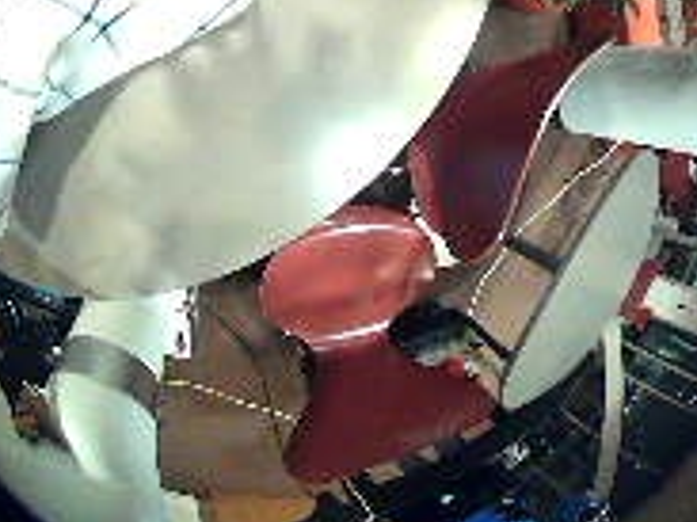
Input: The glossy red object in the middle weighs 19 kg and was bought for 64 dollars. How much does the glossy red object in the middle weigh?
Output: It weighs 19 kg.
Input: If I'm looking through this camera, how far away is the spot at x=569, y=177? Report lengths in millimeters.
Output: 1856
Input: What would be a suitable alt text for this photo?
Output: A tilted, blurry view of pale rounded surfaces around glossy red curved shapes, with brown panels and dark clutter nearby.
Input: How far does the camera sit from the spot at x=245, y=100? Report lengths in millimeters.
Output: 190
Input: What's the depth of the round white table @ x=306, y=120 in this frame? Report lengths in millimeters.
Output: 212
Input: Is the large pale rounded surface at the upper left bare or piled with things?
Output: It is bare.
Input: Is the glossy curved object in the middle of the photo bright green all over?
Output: No, the glossy curved object in the middle is red, not green.
